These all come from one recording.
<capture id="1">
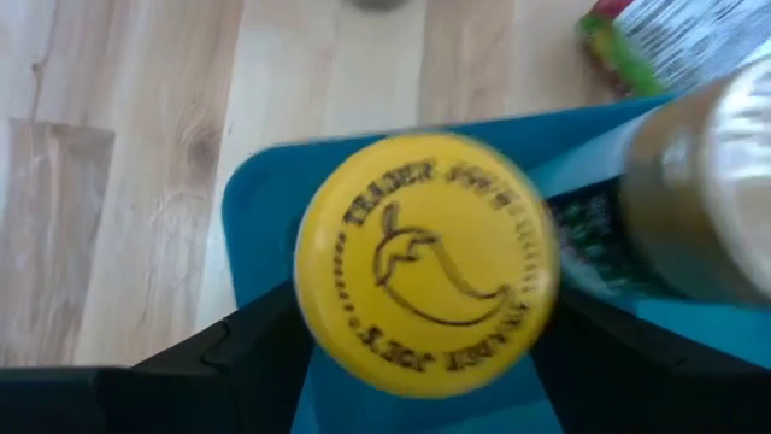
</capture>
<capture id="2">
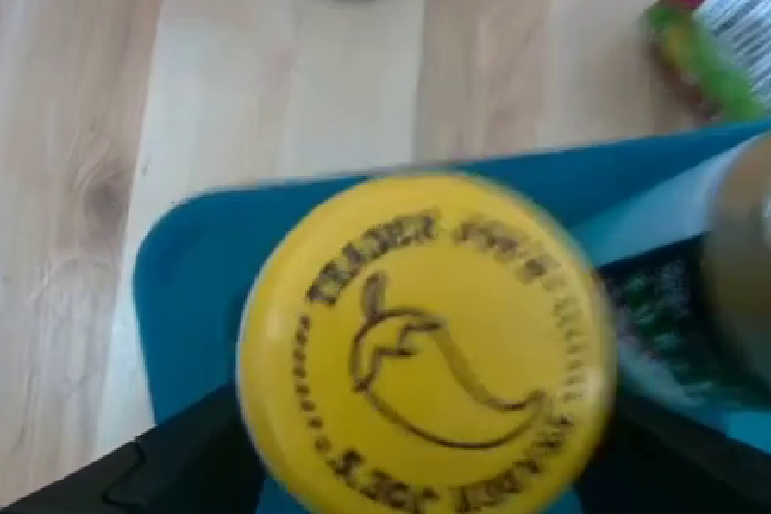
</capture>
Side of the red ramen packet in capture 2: right.
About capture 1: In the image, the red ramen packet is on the right.
